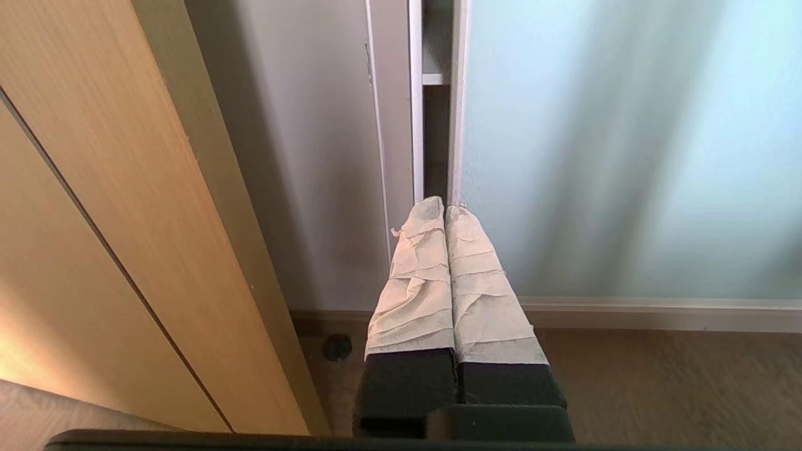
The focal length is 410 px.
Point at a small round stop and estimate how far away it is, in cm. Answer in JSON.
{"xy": [338, 346], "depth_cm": 88.8}
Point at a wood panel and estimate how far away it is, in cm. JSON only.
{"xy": [99, 217], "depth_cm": 38.0}
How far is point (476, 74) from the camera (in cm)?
56.8
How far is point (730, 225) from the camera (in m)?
0.723
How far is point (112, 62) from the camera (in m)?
0.259
